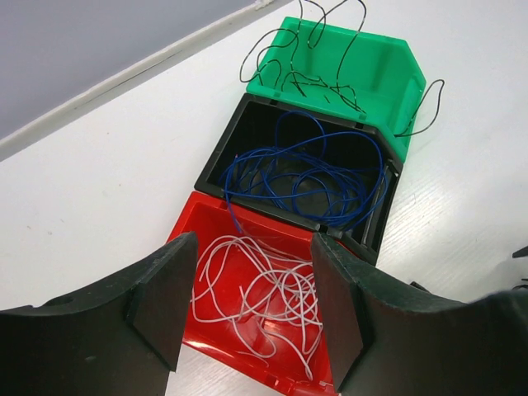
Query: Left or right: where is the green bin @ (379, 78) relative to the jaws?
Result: Right, no doubt.
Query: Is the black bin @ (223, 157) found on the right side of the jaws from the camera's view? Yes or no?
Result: No.
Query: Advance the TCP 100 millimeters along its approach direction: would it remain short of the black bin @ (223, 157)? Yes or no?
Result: Yes.
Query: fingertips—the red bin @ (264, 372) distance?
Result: Around 5.5 inches to the red bin @ (264, 372).
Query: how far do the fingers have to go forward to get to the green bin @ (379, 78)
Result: Close to 11.2 inches.
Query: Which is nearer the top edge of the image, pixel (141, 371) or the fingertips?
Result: The fingertips are closer to the top edge than pixel (141, 371).
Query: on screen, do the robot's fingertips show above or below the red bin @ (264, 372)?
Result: The robot's fingertips appear above the red bin @ (264, 372) in the picture.
